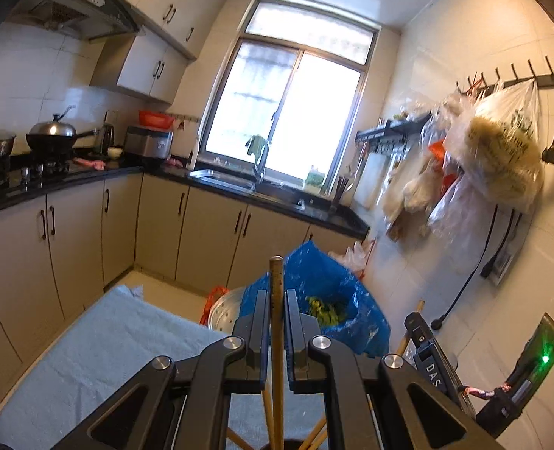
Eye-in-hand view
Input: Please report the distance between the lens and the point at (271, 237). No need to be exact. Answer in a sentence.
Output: Seen from the camera, the point at (271, 237) lies at a depth of 133 centimetres.
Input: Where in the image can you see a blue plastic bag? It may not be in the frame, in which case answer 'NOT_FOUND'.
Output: (335, 295)
